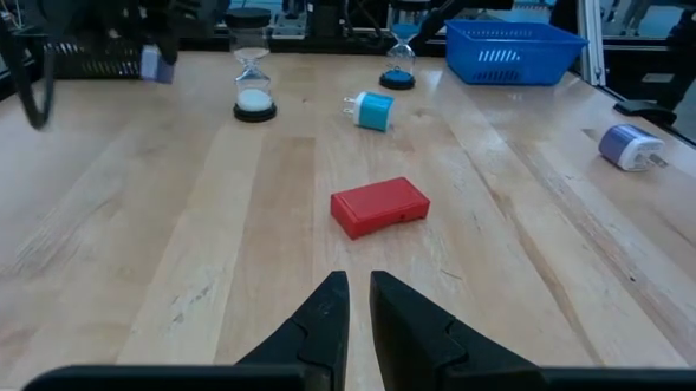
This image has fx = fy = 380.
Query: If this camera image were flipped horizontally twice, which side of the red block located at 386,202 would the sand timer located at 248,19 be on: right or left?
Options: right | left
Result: left
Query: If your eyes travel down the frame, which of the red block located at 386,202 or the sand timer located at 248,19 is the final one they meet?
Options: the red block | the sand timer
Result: the red block
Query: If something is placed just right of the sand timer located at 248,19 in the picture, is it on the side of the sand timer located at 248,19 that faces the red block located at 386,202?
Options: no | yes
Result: yes
